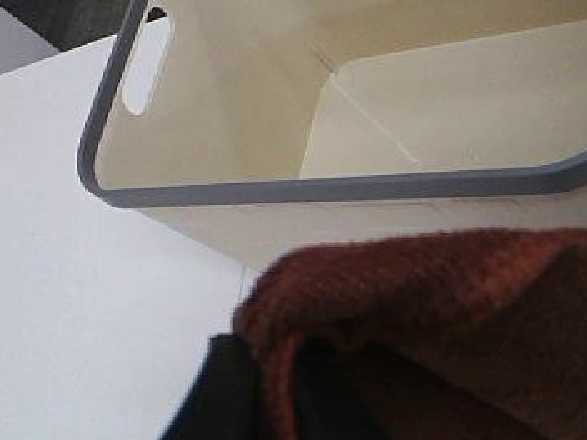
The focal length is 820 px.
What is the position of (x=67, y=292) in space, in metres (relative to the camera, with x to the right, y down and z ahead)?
(-0.224, 0.072, 0.813)

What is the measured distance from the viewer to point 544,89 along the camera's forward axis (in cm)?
60.3

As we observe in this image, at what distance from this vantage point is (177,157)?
1.951 feet

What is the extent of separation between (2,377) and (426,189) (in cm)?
58.4

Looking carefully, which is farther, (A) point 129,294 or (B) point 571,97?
(A) point 129,294

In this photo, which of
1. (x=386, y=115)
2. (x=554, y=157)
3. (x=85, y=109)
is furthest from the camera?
(x=85, y=109)

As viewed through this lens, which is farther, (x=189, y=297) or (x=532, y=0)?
(x=189, y=297)

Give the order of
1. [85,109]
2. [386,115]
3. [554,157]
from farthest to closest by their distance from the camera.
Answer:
[85,109] → [386,115] → [554,157]

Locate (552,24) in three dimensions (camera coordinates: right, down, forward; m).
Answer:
(0.193, -0.146, 0.619)

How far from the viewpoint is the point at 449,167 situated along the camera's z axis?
621mm

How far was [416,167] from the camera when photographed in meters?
0.639

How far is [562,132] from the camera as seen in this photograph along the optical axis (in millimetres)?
581

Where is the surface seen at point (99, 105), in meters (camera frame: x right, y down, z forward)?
(-0.130, -0.077, 0.544)

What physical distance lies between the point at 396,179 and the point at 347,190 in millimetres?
30

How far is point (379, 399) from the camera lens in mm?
135

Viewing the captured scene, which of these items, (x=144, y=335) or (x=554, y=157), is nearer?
(x=554, y=157)

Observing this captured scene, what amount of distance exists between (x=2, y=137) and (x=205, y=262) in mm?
429

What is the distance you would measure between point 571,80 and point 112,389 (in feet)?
1.487

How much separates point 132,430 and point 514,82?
1.360 ft

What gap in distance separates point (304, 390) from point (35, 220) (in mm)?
846

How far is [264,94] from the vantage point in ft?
2.205

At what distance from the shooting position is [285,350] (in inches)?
4.31

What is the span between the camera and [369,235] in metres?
0.467
